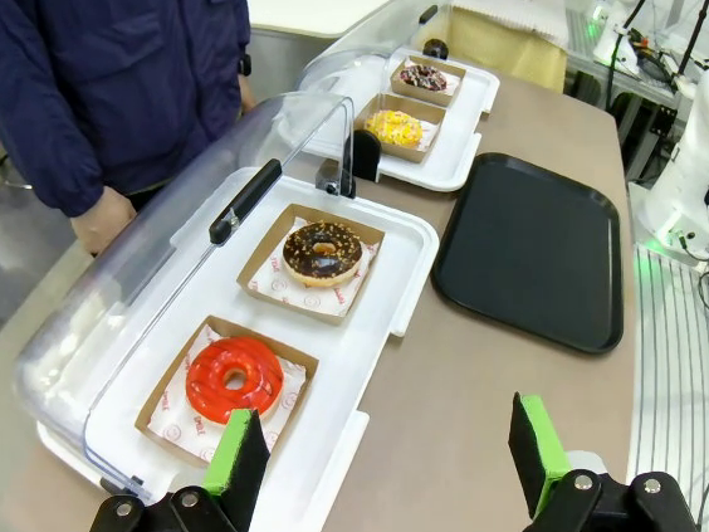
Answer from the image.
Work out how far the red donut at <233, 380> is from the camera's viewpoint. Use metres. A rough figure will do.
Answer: 0.43 metres
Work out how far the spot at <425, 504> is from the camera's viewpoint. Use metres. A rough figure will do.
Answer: 0.38 metres
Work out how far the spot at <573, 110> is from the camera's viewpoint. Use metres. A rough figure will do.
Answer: 0.92 metres
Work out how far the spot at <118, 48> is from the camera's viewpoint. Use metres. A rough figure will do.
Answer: 0.49 metres
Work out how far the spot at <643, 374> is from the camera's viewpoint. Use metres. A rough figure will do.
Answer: 0.64 metres
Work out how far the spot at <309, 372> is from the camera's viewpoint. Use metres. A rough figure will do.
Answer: 0.44 metres
